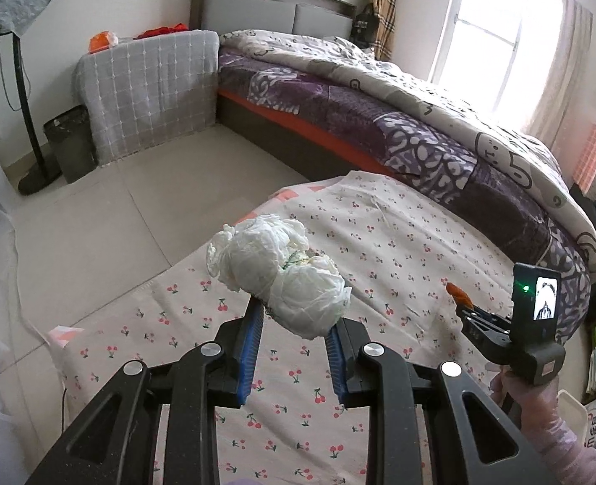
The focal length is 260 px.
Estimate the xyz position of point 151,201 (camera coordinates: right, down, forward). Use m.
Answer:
(-0.509, -0.142, 0.789)

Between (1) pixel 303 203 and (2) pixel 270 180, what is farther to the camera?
(2) pixel 270 180

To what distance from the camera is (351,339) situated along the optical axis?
0.09 metres

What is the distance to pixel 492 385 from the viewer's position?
20.8 centimetres

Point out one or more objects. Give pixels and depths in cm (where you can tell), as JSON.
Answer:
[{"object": "crumpled white tissue wad", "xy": [281, 276], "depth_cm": 9.5}, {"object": "standing fan", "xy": [21, 68]}, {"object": "bright window", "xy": [500, 39]}, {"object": "grey checked cover", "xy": [151, 93], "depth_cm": 85.4}, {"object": "bed", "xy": [420, 102], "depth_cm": 66.7}]

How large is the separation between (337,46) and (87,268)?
78.46 inches

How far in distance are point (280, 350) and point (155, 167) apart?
3.159 feet

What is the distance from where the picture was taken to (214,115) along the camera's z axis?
1.17m

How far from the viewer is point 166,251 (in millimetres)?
666

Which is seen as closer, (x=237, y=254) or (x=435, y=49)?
(x=237, y=254)

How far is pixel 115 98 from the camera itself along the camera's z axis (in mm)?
741

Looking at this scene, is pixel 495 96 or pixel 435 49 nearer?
pixel 495 96

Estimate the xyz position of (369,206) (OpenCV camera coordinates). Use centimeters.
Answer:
(13.6, -6.7, 47.4)

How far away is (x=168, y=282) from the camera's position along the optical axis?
304 mm

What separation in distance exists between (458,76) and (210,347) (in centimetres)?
289.3

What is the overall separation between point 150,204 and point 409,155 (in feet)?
2.68

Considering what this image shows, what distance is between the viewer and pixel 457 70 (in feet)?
5.79

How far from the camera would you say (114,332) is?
9.60 inches
